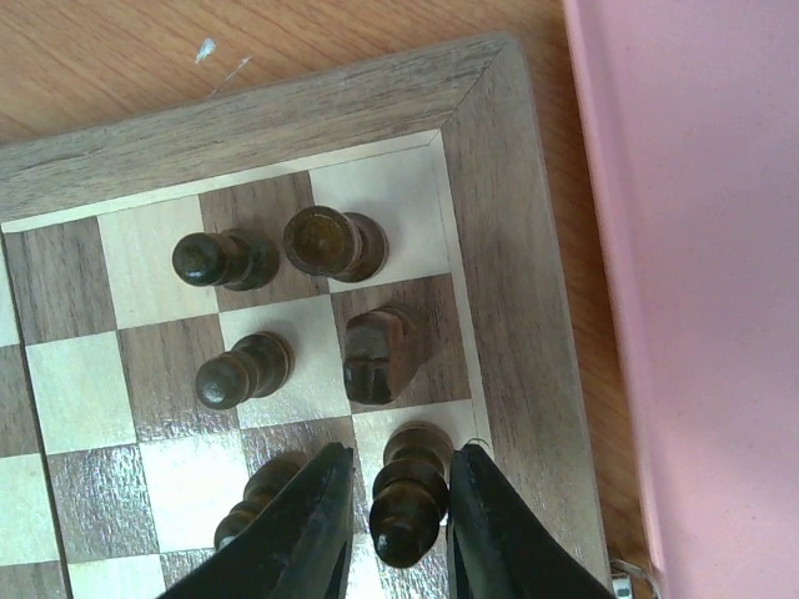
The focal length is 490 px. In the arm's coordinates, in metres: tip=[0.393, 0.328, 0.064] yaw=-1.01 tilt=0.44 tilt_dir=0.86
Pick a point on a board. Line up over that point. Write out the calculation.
Board: pixel (126, 473)
Spot straight below the gripper: (405, 471)
Error right in the image ≈ -0.080 m
Error up in the image ≈ -0.014 m
Image right, in the arm's axes = (cos(yaw), sin(yaw)) = (cos(-1.01), sin(-1.01)) = (0.532, -0.847)
Image up, in the arm's axes = (-sin(yaw), cos(yaw)) = (0.847, 0.532)
Move = error right * image right + error up * image up = -0.080 * (0.532, -0.847) + (-0.014) * (0.847, 0.532) = (-0.054, 0.060) m
Target = tip + move = (0.393, 0.328) + (-0.054, 0.060) = (0.339, 0.388) m
Length of the move = sqrt((-0.054)^2 + 0.060^2) = 0.081 m
Lined up already (within 0.02 m)? 0.081 >= 0.02, so no
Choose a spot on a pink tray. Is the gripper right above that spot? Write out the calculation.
Pink tray: pixel (689, 81)
Spot straight below the gripper: (405, 471)
Error right in the image ≈ 0.069 m
Error up in the image ≈ 0.090 m
Image right, in the arm's axes = (cos(yaw), sin(yaw)) = (cos(-1.01), sin(-1.01)) = (0.532, -0.847)
Image up, in the arm's axes = (-sin(yaw), cos(yaw)) = (0.847, 0.532)
Move = error right * image right + error up * image up = 0.069 * (0.532, -0.847) + 0.090 * (0.847, 0.532) = (0.113, -0.011) m
Target = tip + move = (0.393, 0.328) + (0.113, -0.011) = (0.506, 0.317) m
Length of the move = sqrt(0.113^2 + (-0.011)^2) = 0.114 m
Lined up (within 0.02 m)? 0.114 >= 0.02, so no
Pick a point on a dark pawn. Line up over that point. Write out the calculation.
Dark pawn: pixel (237, 258)
Spot straight below the gripper: (405, 471)
Error right in the image ≈ -0.037 m
Error up in the image ≈ 0.042 m
Image right, in the arm's axes = (cos(yaw), sin(yaw)) = (cos(-1.01), sin(-1.01)) = (0.532, -0.847)
Image up, in the arm's axes = (-sin(yaw), cos(yaw)) = (0.847, 0.532)
Move = error right * image right + error up * image up = -0.037 * (0.532, -0.847) + 0.042 * (0.847, 0.532) = (0.016, 0.054) m
Target = tip + move = (0.393, 0.328) + (0.016, 0.054) = (0.409, 0.382) m
Length of the move = sqrt(0.016^2 + 0.054^2) = 0.056 m
Lined up already (within 0.02 m)? 0.056 >= 0.02, so no
